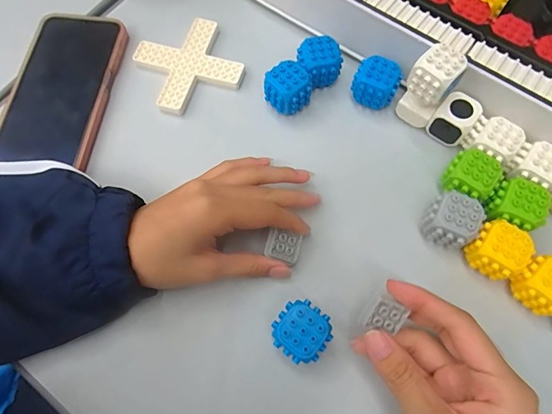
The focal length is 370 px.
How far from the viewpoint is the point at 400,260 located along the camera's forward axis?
0.962ft

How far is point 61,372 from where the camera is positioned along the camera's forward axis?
26.5 centimetres

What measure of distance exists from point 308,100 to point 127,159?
168 millimetres

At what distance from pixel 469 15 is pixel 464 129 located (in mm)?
105

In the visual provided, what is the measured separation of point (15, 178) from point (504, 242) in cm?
35.6

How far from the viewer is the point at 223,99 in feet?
1.130

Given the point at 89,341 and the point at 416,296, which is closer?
the point at 416,296

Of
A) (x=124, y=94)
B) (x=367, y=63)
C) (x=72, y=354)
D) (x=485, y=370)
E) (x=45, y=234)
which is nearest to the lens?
(x=485, y=370)

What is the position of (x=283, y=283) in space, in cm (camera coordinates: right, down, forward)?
(0.6, 5.8, 28.1)

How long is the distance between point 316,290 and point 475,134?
0.175 meters

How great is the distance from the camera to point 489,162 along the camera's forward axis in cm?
27.6

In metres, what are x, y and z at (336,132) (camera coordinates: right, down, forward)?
(0.054, -0.067, 0.335)

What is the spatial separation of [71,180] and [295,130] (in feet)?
0.608

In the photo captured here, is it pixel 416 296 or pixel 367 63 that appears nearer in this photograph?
pixel 416 296

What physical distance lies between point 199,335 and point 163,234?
0.081m

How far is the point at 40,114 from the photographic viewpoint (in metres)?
0.329

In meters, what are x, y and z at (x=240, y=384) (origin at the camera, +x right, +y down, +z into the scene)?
(-0.025, 0.123, 0.259)

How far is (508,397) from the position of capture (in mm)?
185

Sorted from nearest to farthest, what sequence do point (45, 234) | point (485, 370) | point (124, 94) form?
point (485, 370) → point (45, 234) → point (124, 94)

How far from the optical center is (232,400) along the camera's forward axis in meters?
0.255

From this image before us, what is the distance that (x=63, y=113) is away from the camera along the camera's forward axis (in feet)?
1.071

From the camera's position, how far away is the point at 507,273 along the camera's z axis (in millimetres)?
258

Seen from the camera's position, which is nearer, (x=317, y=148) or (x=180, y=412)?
(x=180, y=412)
